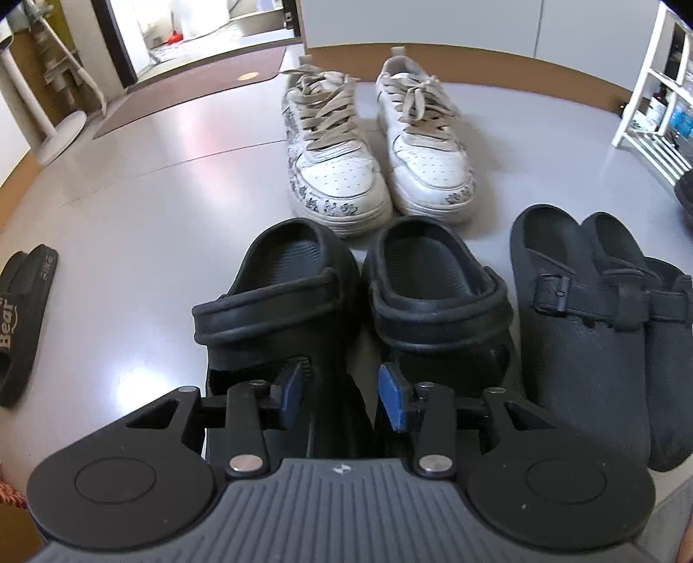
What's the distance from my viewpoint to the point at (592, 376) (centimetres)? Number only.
17.1
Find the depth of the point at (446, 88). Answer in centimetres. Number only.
53.9
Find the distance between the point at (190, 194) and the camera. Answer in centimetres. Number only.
41.0
